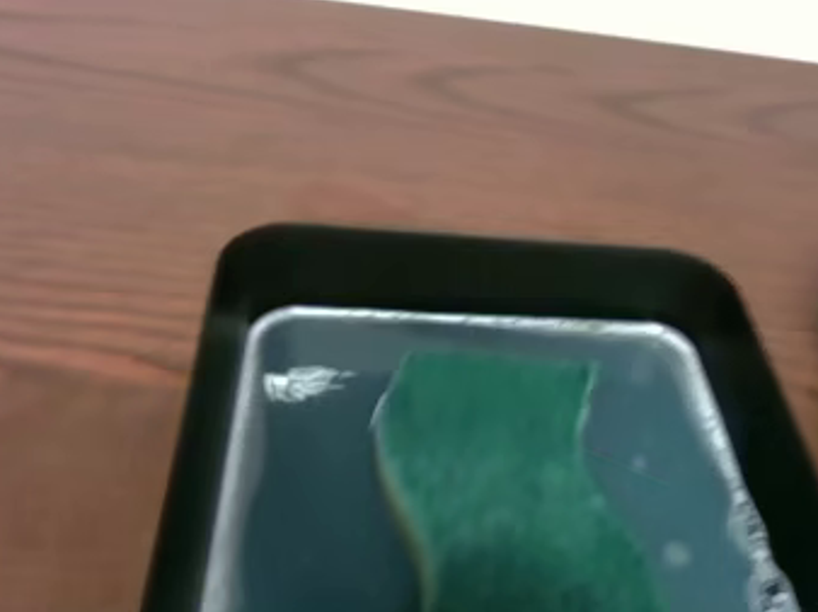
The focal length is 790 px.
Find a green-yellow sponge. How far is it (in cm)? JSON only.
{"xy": [521, 538], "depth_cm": 22.0}
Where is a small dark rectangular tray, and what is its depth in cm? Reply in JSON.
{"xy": [204, 470], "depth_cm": 23.8}
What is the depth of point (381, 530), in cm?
24.2
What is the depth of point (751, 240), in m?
0.400
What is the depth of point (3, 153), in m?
0.346
